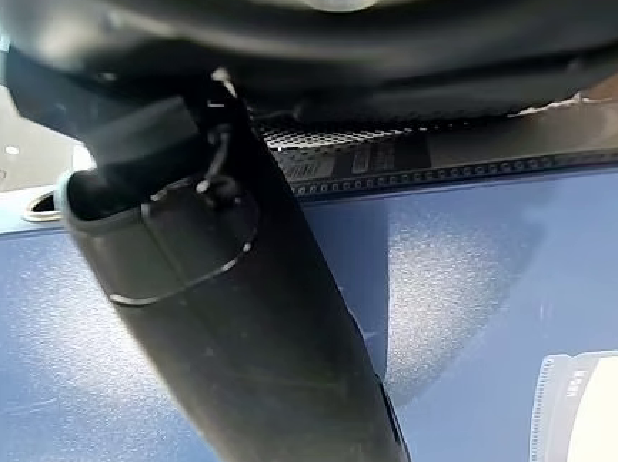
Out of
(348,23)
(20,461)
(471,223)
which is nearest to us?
(348,23)

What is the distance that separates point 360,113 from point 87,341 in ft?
0.28

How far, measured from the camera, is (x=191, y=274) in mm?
63

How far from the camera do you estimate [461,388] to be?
0.371 feet

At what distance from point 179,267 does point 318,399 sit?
1.26 inches

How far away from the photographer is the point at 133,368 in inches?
4.22

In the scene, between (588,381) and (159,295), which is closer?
(159,295)

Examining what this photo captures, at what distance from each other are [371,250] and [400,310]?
1.8 centimetres

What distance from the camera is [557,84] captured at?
0.07 meters

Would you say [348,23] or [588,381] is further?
[588,381]

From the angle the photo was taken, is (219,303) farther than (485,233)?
No

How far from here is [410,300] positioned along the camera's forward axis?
0.328 ft

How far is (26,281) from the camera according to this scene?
0.10 m

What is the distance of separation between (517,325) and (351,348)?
2.13 inches

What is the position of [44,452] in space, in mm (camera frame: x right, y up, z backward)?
(-73, -61, -119)

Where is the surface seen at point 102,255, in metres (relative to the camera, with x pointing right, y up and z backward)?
(-0.029, -0.004, -0.062)

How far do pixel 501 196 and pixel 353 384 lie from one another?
0.05 m

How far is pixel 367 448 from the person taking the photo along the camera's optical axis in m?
0.07

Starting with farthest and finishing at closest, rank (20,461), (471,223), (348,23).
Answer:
1. (20,461)
2. (471,223)
3. (348,23)

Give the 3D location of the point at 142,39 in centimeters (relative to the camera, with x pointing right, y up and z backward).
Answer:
(-2.0, 2.4, -5.7)

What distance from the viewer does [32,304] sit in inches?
4.01

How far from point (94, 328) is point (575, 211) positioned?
0.364 feet

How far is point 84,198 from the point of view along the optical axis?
0.06 m
